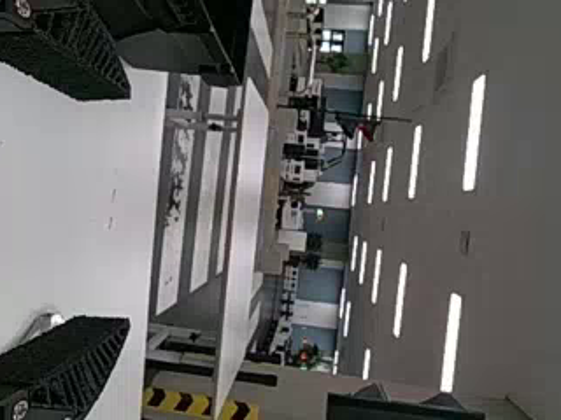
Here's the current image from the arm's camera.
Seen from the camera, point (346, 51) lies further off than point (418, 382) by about 6.20 meters.
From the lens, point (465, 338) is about 3.96 meters away.
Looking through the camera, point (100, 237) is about 0.47 meters away.
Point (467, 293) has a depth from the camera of 4.02 meters.
